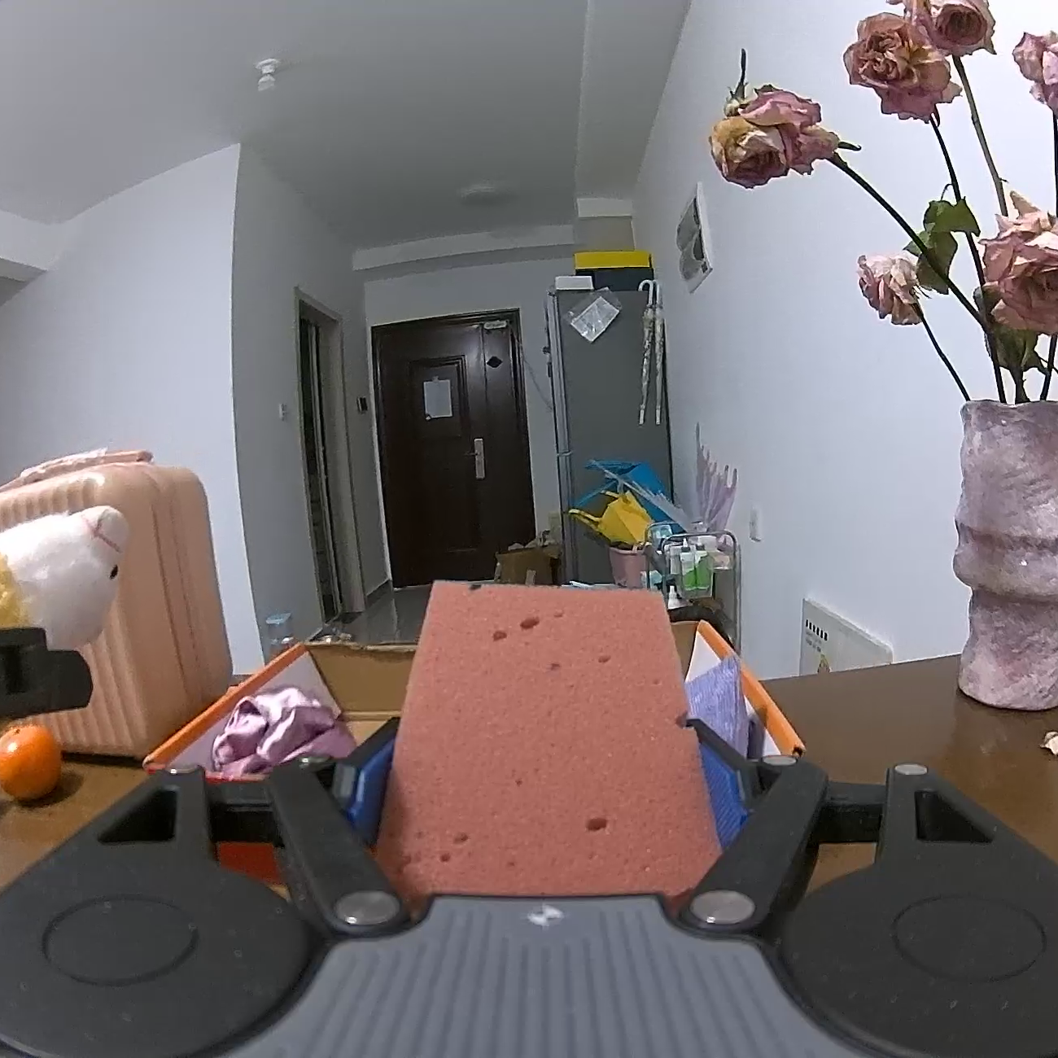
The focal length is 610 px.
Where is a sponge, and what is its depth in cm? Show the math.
Pixel: (554, 732)
Endpoints: (397, 739), (696, 739)
Apparent size = 696 − 397 = 299 px
Real size ≈ 6.2 cm
Distance from the camera = focal length × real size ÷ apparent size = 610 × 6.2 ÷ 299 = 12.6 cm
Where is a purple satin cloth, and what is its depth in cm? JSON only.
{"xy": [277, 728], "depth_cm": 27.9}
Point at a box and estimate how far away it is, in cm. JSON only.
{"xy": [775, 717], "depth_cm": 27.9}
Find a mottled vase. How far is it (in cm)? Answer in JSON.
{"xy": [1026, 554], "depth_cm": 33.8}
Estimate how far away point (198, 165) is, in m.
2.067
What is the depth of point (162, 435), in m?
2.352
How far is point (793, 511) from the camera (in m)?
1.413
